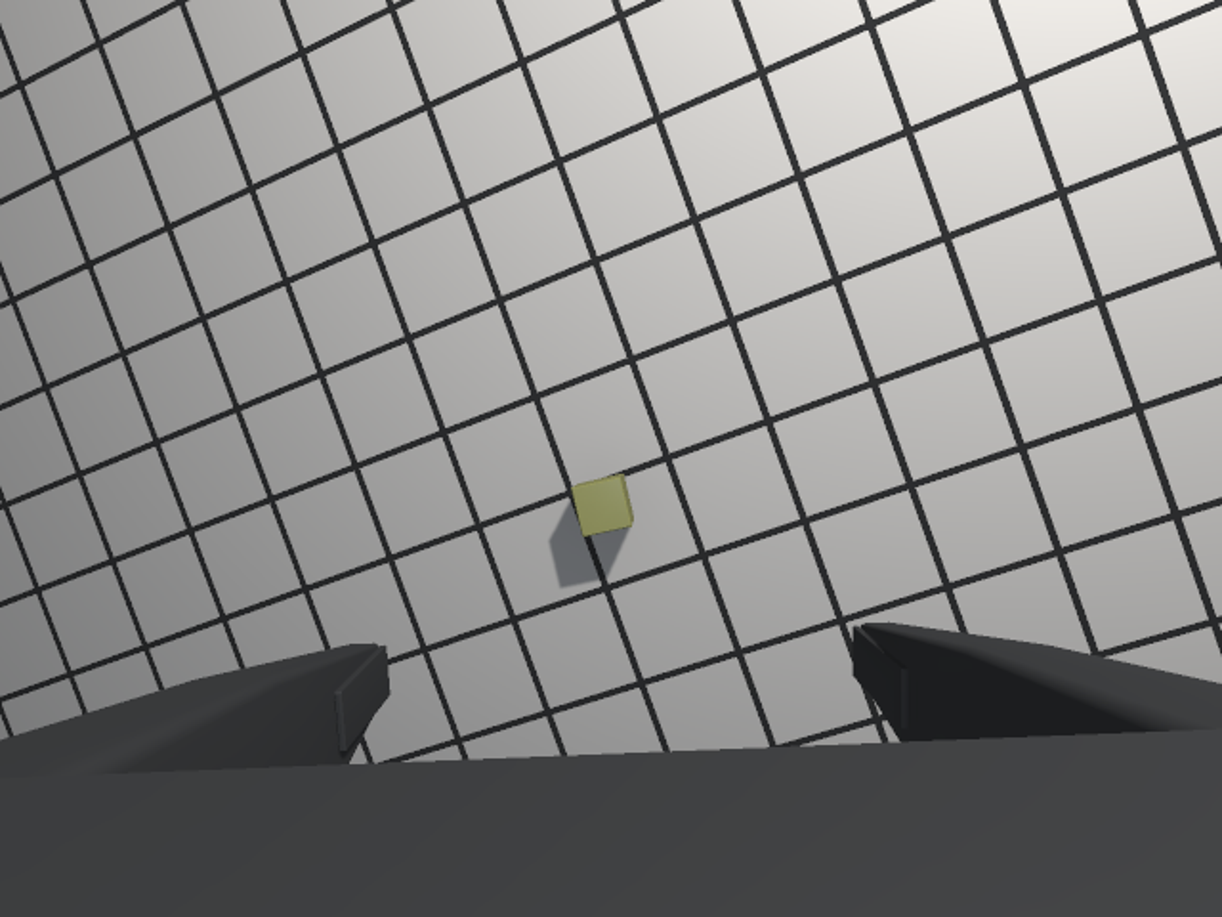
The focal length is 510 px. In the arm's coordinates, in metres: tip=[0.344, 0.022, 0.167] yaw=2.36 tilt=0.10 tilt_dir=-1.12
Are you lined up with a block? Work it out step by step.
Block: at (602, 505)
Spot straight below the gripper: (643, 529)
Gap right in the image: about -0.016 m
Gap up in the image: about 0.015 m
Image right, in the arm's axes = (cos(yaw), sin(yaw)) = (cos(2.36), sin(2.36)) = (-0.710, 0.704)
Image up, in the arm's axes = (-sin(yaw), cos(yaw)) = (-0.704, -0.710)
Move = gap right * image right + gap up * image up = -0.016 * (-0.710, 0.704) + 0.015 * (-0.704, -0.710) = (0.001, -0.022) m
New position = tip + move = (0.344, 0.022) + (0.001, -0.022) = (0.345, 0.000) m
Distance to move = sqrt(0.001^2 + (-0.022)^2) = 0.022 m
Lined up (within 0.02 m)? 0.022 >= 0.02, so no
